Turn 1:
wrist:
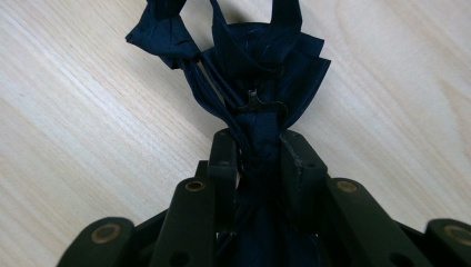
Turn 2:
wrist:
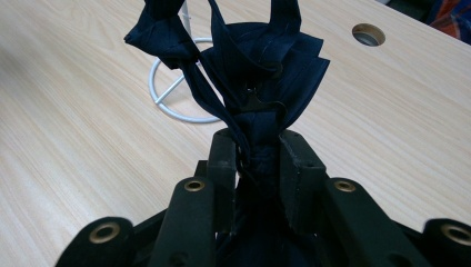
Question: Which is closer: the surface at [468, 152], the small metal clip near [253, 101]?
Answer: the small metal clip near [253, 101]

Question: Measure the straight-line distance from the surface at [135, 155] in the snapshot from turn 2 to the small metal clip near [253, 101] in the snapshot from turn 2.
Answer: 8.2 inches

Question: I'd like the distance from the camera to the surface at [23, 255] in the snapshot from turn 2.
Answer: 8.6 inches

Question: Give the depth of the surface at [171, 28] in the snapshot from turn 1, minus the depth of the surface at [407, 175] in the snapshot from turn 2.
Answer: -7.0 inches

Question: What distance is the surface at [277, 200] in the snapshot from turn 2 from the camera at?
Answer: 3.8 inches

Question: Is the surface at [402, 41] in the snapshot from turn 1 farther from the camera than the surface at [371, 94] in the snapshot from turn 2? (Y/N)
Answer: N

